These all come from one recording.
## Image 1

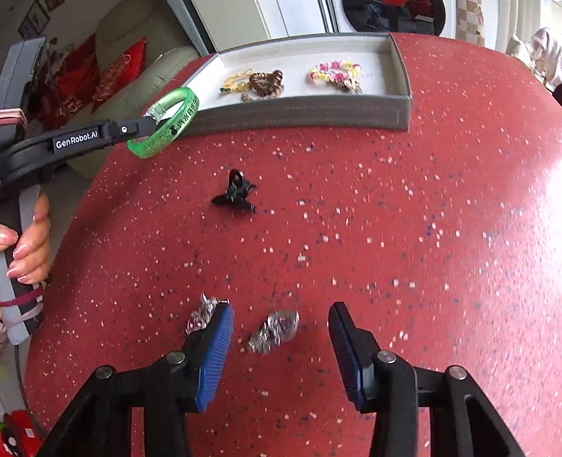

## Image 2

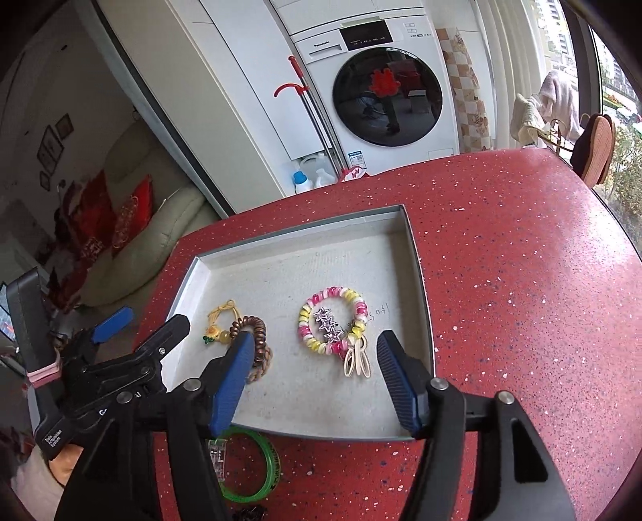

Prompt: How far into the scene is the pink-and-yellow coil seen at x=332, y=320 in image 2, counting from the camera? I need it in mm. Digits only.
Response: 215

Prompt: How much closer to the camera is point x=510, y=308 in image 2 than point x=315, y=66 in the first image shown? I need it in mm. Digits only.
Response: 118

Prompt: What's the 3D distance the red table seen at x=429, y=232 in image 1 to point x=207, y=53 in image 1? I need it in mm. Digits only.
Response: 1225

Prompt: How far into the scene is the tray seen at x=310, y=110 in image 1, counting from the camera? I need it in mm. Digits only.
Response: 210

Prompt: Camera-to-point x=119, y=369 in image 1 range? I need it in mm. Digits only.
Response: 152

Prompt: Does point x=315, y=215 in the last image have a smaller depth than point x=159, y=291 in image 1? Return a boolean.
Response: False

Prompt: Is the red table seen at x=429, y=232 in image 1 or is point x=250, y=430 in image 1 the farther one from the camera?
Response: red table seen at x=429, y=232 in image 1

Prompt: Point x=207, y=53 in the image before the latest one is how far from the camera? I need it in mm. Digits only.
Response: 938

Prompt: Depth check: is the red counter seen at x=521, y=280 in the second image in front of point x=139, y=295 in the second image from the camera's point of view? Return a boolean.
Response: True

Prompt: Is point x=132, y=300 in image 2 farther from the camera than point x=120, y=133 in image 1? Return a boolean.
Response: True

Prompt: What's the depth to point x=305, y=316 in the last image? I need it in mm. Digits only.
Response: 229

